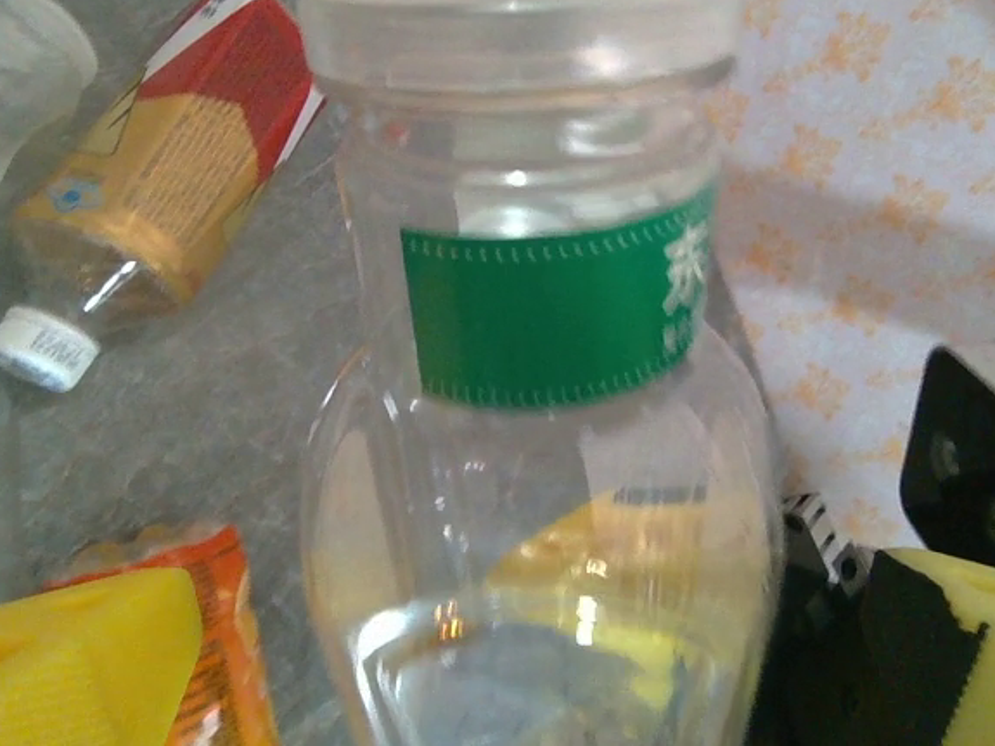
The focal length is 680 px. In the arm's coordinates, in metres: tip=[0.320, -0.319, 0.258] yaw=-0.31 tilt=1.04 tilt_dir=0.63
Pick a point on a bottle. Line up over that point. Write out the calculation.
Bottle: at (33, 54)
Spot straight below the gripper: (88, 566)
Offset right in the picture ≈ -0.058 m
Offset up in the picture ≈ 0.175 m
Picture right, in the arm's axes = (cos(yaw), sin(yaw)) = (cos(-0.31), sin(-0.31)) = (0.952, -0.305)
Picture up, in the arm's axes = (-sin(yaw), cos(yaw)) = (0.305, 0.952)
Move = offset right × picture right + offset up × picture up = -0.058 × (0.952, -0.305) + 0.175 × (0.305, 0.952) = (-0.002, 0.184) m
New position = tip + move = (0.320, -0.319) + (-0.002, 0.184) = (0.318, -0.135) m
Distance to move = √((-0.002)² + 0.184²) = 0.184 m
Lined up before the move (within 0.02 m)? 0.184 ≥ 0.02, so no
